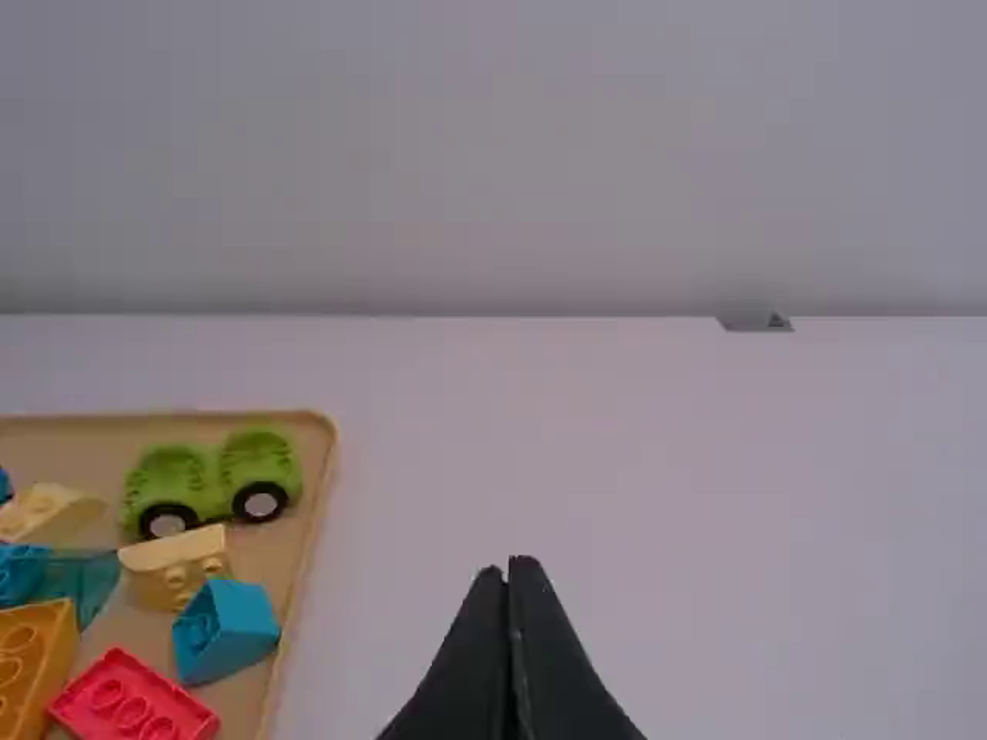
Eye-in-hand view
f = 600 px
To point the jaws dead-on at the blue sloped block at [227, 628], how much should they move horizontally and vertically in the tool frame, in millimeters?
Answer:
121 mm left / 139 mm down.
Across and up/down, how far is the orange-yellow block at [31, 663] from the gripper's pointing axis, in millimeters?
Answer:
201 mm left / 147 mm down.
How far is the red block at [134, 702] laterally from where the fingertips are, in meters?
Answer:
0.153 m left.
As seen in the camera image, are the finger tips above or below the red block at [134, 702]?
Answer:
Above.
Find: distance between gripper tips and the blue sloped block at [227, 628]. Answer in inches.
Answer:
~8.5 in.
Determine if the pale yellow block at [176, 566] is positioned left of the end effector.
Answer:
Yes.
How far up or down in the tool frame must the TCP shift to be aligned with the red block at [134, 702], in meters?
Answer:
0.156 m down.
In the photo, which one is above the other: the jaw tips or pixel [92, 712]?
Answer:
The jaw tips.
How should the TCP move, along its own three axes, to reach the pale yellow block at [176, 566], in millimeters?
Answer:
157 mm left / 132 mm down / 144 mm forward.
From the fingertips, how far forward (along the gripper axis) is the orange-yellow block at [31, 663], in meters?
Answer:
~0.103 m.
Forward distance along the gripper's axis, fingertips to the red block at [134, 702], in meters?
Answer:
~0.091 m.
